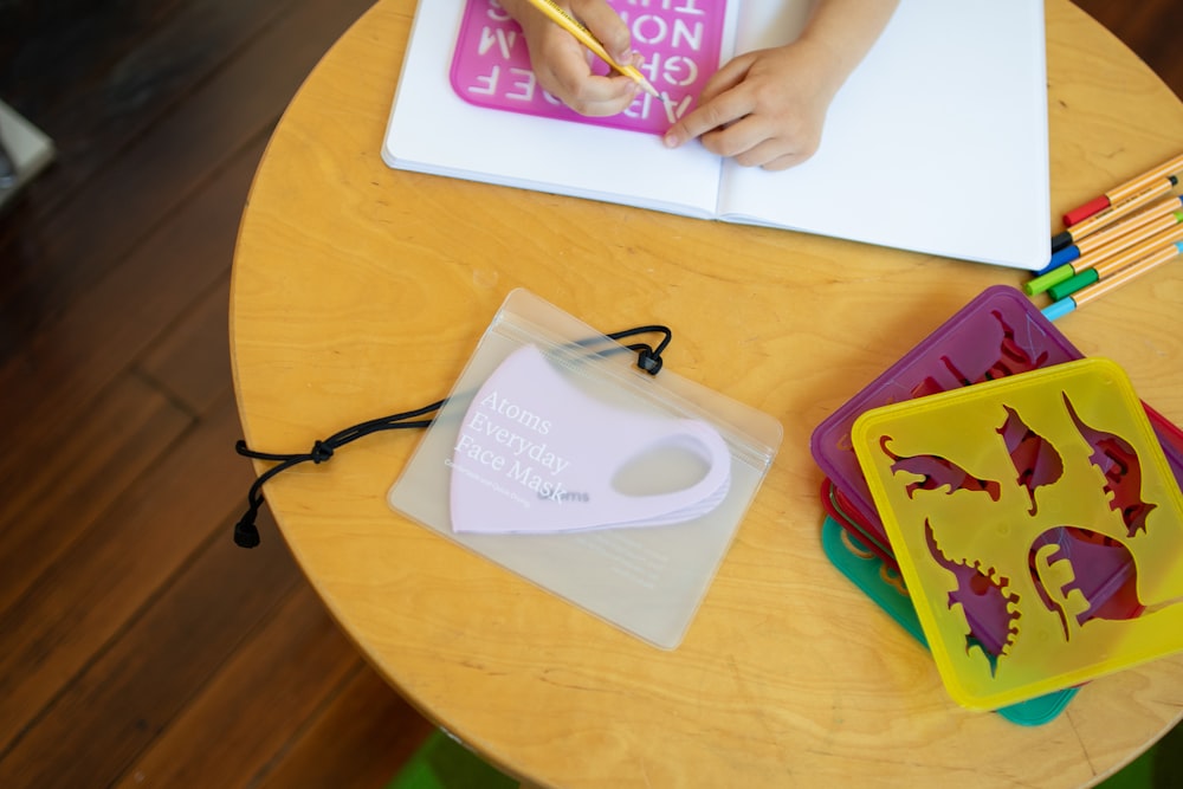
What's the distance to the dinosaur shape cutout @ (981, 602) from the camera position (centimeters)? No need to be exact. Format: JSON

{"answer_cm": 57}

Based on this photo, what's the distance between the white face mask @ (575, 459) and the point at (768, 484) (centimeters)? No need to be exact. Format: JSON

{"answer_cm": 9}

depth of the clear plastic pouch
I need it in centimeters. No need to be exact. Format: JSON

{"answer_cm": 60}

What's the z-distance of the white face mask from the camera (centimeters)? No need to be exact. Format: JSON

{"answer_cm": 60}

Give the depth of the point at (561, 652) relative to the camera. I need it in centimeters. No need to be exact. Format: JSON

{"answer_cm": 57}

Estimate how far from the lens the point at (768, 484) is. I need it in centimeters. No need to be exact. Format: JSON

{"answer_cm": 60}

